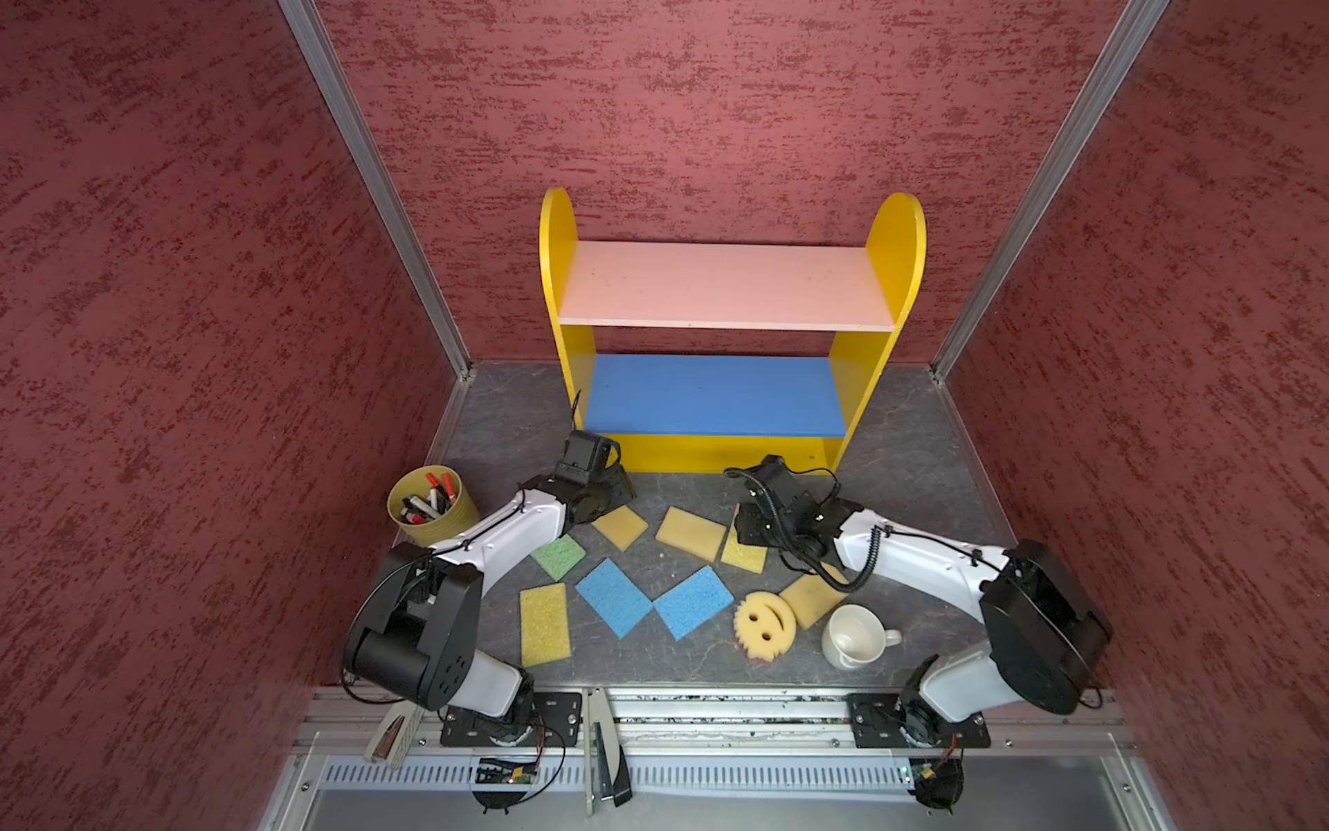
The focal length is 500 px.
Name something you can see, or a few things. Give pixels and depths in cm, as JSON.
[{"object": "white mug", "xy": [854, 637], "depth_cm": 82.8}]
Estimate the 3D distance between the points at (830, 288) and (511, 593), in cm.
74.1
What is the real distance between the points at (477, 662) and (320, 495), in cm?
43.4
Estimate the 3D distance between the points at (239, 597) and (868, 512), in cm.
80.0
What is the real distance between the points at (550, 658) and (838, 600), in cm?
48.5
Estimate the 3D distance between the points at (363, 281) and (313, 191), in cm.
16.0
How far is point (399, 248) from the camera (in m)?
0.997
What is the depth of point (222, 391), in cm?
61.4
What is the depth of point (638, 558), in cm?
92.1
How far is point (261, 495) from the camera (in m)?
0.670
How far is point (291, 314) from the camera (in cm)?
72.3
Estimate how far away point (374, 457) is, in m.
0.926
